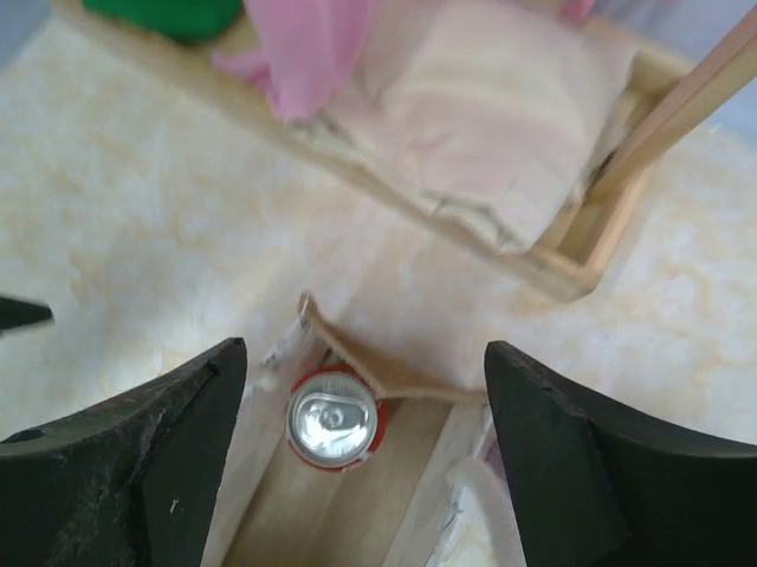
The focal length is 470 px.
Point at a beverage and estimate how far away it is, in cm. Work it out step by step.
Pixel: (334, 419)
Edge pixels: (297, 385), (369, 456)
Span in pixels = √((369 − 297)² + (456 − 385)²) = 101 px
Real span ≈ 6.1 cm
Distance = focal length × real span / span in pixels = 470 × 6.1 / 101 = 28.4 cm
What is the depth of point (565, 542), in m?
0.089
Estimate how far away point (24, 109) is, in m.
0.450
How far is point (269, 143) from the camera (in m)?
0.442
